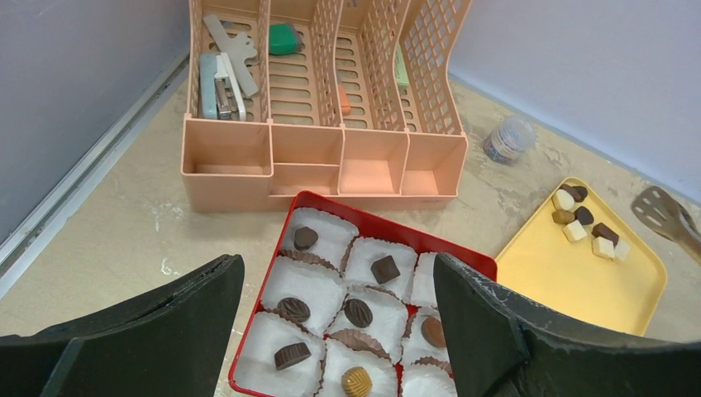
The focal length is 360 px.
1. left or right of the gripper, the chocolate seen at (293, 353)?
Left.
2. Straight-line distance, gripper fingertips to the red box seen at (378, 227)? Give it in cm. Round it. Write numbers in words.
Twenty-seven centimetres.
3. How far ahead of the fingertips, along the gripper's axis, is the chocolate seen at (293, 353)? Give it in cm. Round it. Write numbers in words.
Four centimetres.
